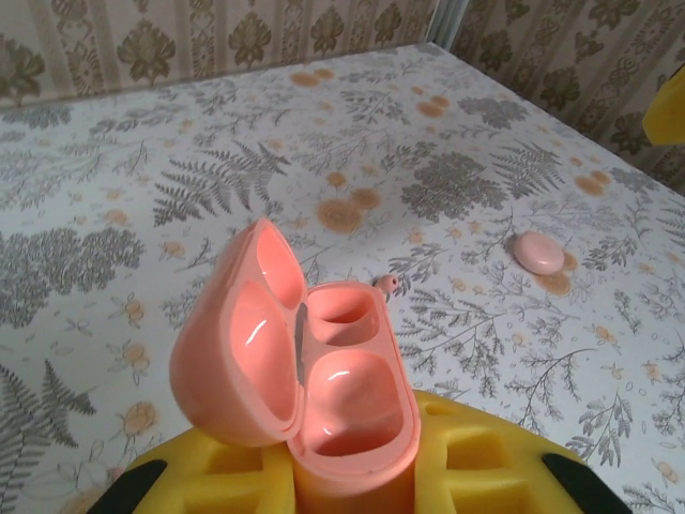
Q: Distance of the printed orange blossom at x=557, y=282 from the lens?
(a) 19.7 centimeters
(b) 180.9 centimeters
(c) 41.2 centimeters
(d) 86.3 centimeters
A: c
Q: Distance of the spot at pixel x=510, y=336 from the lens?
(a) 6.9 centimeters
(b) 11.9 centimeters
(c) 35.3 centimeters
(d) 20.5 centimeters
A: c
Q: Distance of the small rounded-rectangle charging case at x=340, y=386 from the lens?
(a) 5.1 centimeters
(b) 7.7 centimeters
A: b
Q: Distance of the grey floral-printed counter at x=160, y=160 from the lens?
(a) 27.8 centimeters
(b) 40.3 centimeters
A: b
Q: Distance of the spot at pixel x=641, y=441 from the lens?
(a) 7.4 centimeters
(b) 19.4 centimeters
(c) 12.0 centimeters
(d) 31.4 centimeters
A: d
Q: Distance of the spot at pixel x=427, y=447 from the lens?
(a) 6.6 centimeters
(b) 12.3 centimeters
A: a
